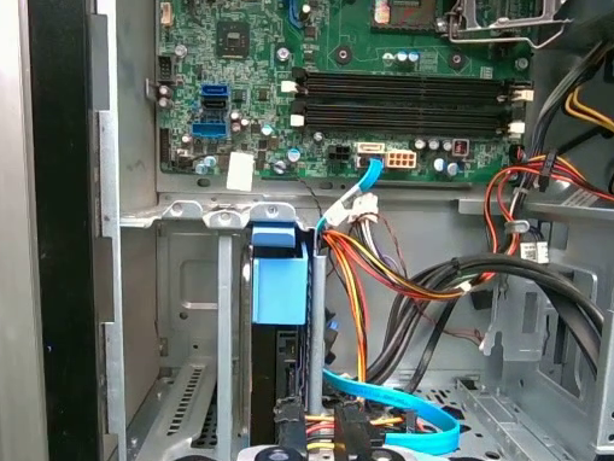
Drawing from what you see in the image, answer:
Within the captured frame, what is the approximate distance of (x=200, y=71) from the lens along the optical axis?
0.310m

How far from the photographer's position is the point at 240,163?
0.889ft

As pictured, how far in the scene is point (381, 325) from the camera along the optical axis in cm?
34.9

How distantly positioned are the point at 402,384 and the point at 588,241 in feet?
0.524

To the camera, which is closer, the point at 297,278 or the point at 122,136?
the point at 297,278

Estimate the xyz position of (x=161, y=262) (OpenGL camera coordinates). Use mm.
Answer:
(-104, -23, -335)

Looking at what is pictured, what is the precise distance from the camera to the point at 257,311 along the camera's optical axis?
0.188 m

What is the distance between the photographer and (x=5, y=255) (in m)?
0.332

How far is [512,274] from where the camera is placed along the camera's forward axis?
0.273 metres

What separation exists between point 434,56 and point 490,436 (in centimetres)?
24.2

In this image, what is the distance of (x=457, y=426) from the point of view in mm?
190

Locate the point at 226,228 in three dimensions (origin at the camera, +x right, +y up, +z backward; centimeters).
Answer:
(-3.1, 0.1, -18.3)

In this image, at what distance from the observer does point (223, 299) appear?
0.620ft

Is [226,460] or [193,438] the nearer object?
[226,460]

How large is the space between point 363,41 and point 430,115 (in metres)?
0.065

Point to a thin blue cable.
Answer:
[404, 403]

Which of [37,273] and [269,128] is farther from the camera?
[269,128]

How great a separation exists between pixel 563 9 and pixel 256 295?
261mm
